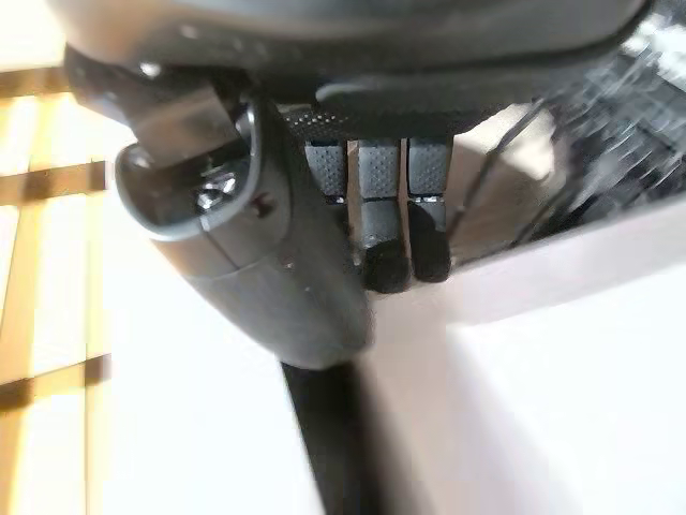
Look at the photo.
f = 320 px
Prompt: Can you tell how far point (409, 38) is from the camera?
[A] 4.6cm [B] 2.3cm [C] 3.3cm [D] 1.6cm
Response: A

Prompt: Estimate the camera's range to point (364, 347).
[A] 9.7cm [B] 45.7cm [C] 99.0cm [D] 21.1cm
Response: A

Prompt: Distance from point (318, 283) to point (453, 284)?
[A] 8.6cm [B] 12.6cm
Response: A

Prompt: What depth does the camera see point (318, 283) at?
[A] 4.4cm [B] 6.8cm [C] 2.8cm
Response: B

